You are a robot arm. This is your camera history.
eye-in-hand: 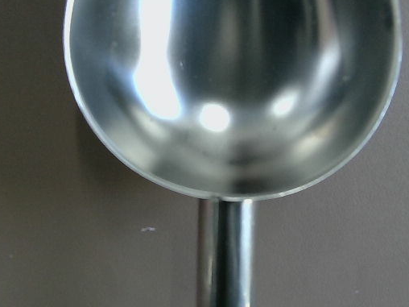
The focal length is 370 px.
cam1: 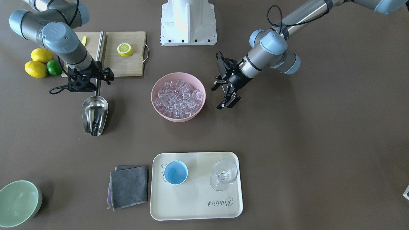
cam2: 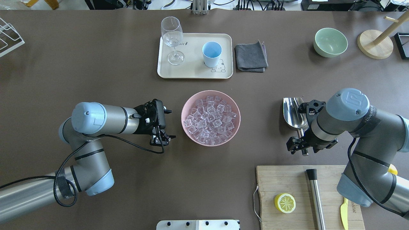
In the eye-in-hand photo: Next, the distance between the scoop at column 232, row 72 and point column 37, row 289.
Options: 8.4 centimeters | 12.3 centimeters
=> 12.3 centimeters
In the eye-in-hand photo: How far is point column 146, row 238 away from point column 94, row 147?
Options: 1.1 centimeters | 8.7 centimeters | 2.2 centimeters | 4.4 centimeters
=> 4.4 centimeters
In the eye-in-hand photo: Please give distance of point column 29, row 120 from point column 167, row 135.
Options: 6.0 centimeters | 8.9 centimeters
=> 6.0 centimeters
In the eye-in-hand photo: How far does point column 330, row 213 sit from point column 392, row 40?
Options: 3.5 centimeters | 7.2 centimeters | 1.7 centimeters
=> 7.2 centimeters
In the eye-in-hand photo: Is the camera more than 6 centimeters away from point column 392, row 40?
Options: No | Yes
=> Yes
